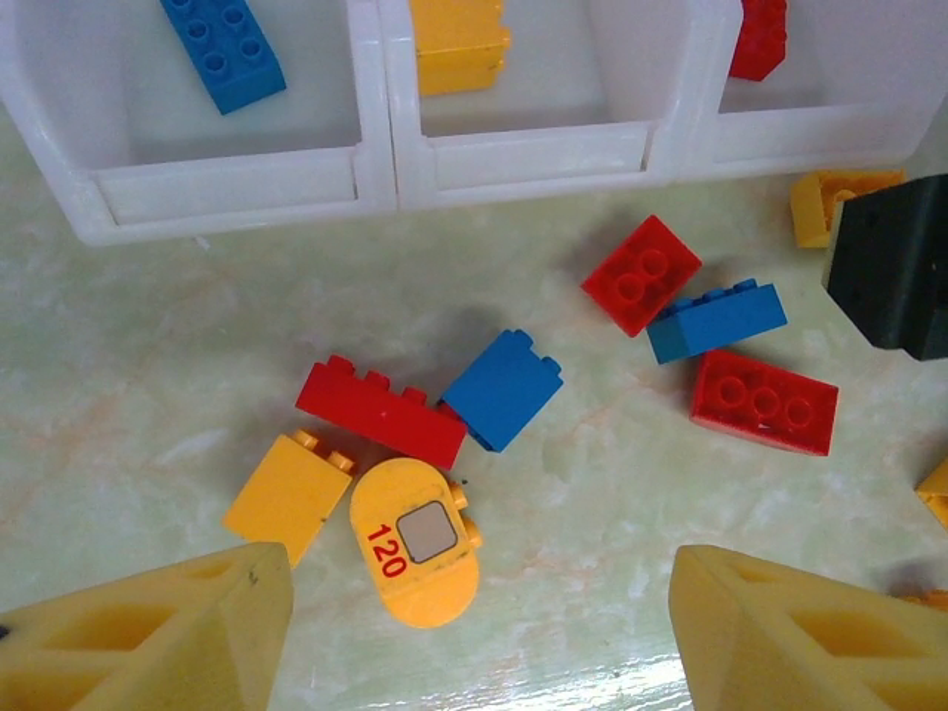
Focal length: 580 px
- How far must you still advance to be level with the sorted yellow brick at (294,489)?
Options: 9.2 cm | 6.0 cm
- 9.2 cm
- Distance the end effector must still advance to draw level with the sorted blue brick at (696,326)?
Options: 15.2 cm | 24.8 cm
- 15.2 cm
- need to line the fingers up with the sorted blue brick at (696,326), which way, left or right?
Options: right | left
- right
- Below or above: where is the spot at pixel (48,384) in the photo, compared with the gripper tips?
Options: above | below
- above
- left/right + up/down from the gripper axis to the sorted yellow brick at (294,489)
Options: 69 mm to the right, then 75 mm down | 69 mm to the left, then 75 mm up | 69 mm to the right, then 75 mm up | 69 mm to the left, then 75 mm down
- 69 mm to the left, then 75 mm down
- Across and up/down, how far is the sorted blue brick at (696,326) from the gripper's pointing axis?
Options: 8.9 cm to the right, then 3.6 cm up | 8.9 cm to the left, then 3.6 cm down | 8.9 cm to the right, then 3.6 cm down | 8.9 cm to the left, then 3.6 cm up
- 8.9 cm to the right, then 3.6 cm down
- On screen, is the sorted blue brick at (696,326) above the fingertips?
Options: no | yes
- yes
